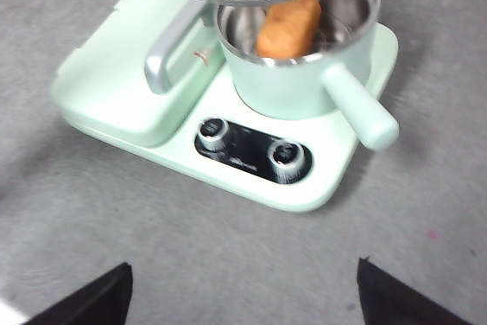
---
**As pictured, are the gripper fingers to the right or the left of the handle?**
left

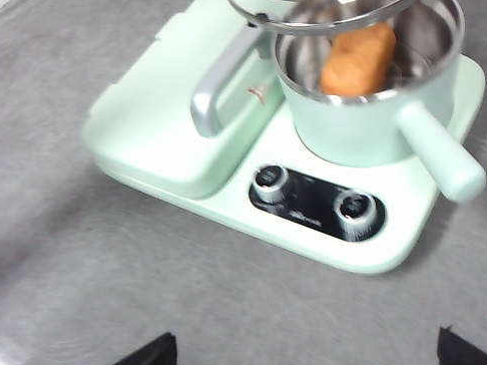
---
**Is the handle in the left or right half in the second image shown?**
right

